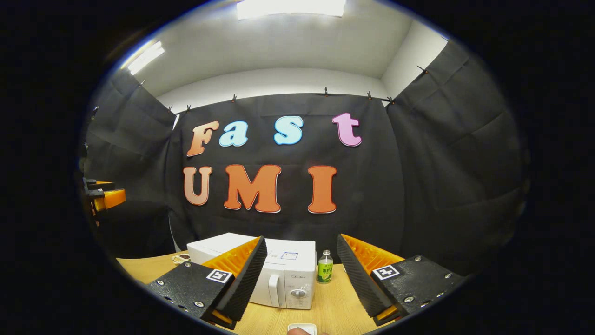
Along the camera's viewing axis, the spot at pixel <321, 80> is 173.4 cm out.
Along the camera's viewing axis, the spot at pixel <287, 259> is 36.2 cm out.
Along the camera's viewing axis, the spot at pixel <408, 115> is 74.9 cm out.
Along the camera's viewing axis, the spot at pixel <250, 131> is 93.5 cm out.
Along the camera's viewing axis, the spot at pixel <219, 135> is 93.3 cm out.
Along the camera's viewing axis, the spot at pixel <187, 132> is 96.2 cm out.
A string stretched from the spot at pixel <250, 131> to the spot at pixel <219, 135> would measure 25.1 cm.
